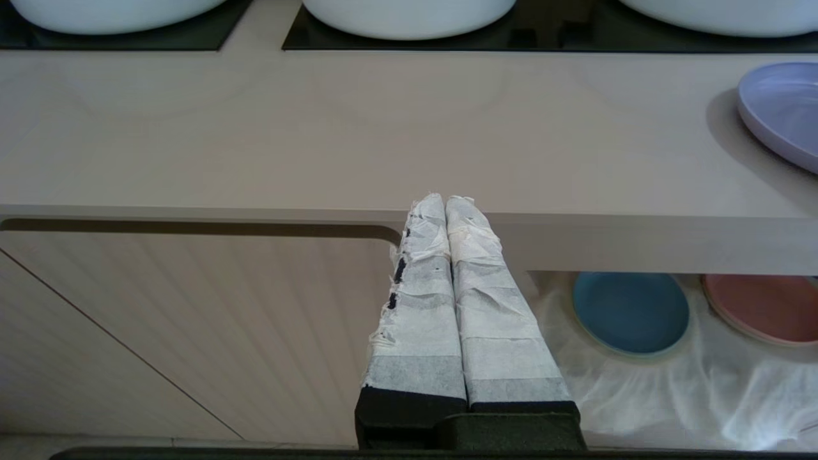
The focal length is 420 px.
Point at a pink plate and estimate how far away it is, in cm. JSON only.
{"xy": [763, 306], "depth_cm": 70.9}
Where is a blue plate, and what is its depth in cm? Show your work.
Position in the image: (629, 312)
Edge pixels: (574, 312), (689, 315)
Span in the image = sqrt((689 - 574)**2 + (315 - 312)**2) = 115 px
True span ~ 18.4 cm
Distance = focal length * true span / span in the image = 420 * 18.4 / 115 = 67.2 cm
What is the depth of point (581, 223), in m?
0.338
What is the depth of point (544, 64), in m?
0.478
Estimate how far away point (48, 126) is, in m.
0.420
